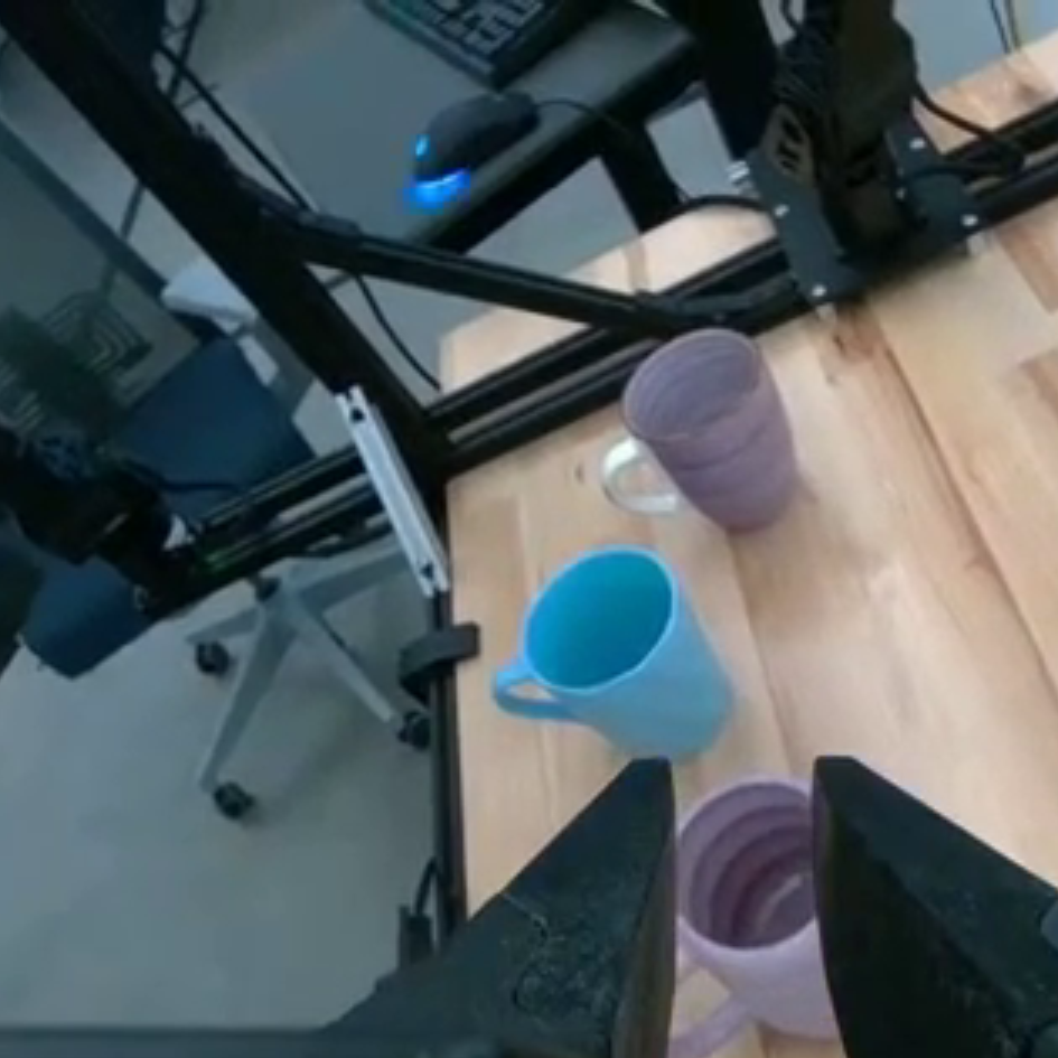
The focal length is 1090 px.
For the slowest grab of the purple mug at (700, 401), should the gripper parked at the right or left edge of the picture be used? left
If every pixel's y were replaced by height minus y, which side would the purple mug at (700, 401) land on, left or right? right
